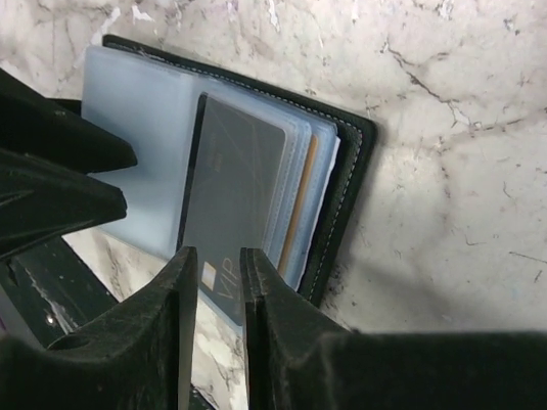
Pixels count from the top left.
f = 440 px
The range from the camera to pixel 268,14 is 170 mm.
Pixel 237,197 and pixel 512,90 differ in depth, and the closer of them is pixel 512,90.
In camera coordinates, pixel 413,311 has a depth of 154 mm.
